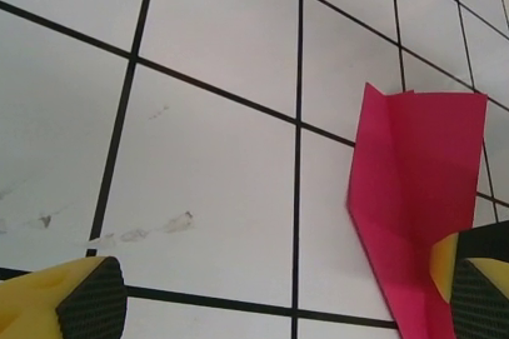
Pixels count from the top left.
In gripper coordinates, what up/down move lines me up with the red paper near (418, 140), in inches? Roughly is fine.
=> down 4 inches
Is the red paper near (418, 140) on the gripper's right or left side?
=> right
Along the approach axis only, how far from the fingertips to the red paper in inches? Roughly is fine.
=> 8 inches
